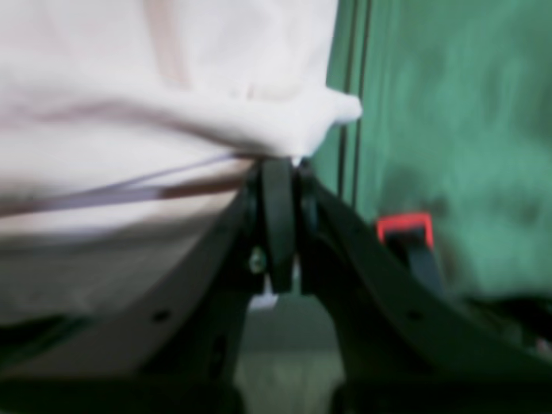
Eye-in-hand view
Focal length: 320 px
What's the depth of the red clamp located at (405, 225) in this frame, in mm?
Approx. 160 mm

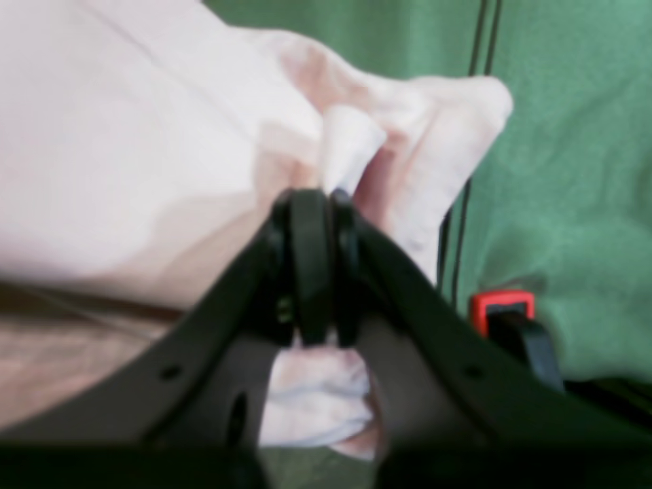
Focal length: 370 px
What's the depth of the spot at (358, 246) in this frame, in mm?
Approx. 92 mm

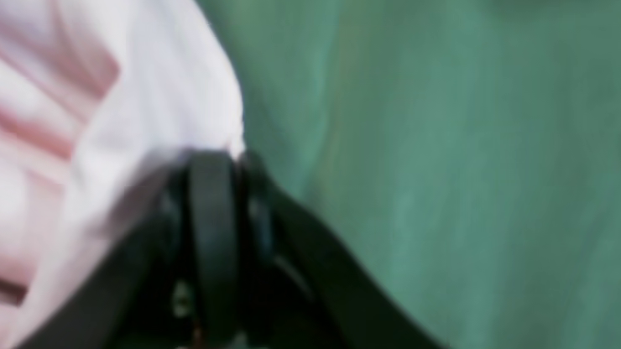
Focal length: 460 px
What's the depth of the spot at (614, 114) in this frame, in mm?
Approx. 161 mm

